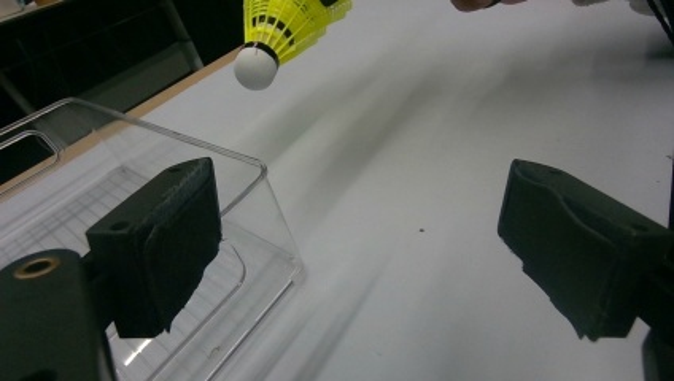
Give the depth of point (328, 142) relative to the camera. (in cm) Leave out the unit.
30.4
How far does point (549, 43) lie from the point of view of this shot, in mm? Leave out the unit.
361
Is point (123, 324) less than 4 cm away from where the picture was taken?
no
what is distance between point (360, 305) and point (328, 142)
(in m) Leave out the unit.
0.162
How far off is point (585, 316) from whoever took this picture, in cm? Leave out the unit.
7.2
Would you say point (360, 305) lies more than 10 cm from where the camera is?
yes
